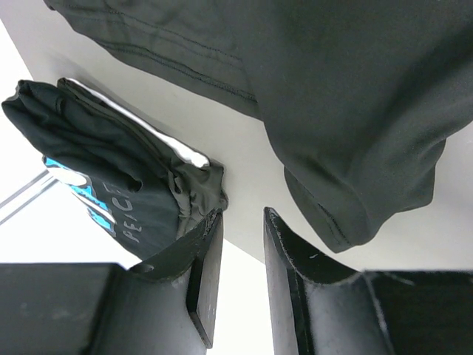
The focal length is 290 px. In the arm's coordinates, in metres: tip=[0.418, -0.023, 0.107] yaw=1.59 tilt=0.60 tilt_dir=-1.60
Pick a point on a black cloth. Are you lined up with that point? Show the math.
Black cloth: at (360, 86)
Where the gripper would land if it went straight down: (303, 141)
Offset right in the picture ≈ 0.023 m
Offset up in the picture ≈ 0.042 m
Picture right, in the arm's axes = (cos(yaw), sin(yaw)) = (cos(1.59), sin(1.59)) = (-0.019, 1.000)
Picture up, in the arm's axes = (-sin(yaw), cos(yaw)) = (-1.000, -0.019)
Move = offset right * picture right + offset up * picture up = 0.023 * (-0.019, 1.000) + 0.042 * (-1.000, -0.019) = (-0.042, 0.022) m
New position = tip + move = (0.418, -0.023) + (-0.042, 0.022) = (0.376, -0.001) m
Length of the move = sqrt((-0.042)^2 + 0.022^2) = 0.047 m
Lined up (within 0.02 m)? 0.047 >= 0.02, so no
